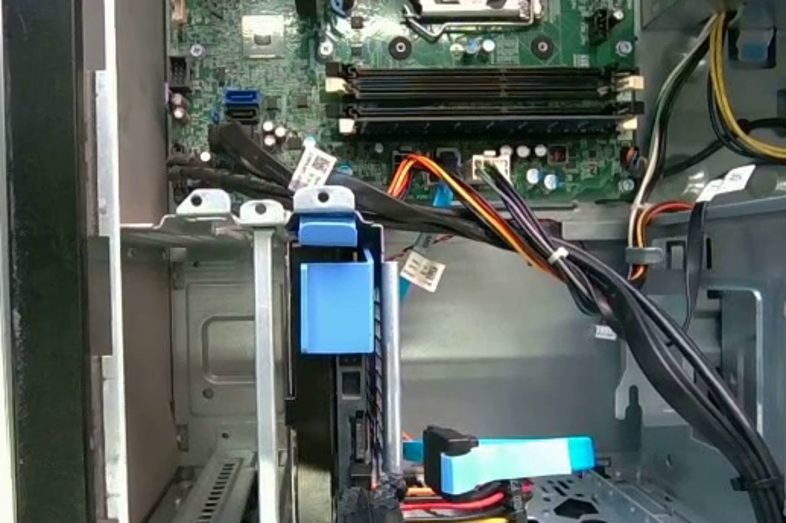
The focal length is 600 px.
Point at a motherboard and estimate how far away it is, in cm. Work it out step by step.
Pixel: (371, 35)
Opposite edges: (167, 55), (634, 55)
Size in the image = 634 - 167 = 467 px
Real size: about 24.2 cm
Distance = focal length * real size / size in the image = 600 * 24.2 / 467 = 31.1 cm
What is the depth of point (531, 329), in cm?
33.4
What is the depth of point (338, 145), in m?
0.311
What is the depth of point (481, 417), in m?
0.334
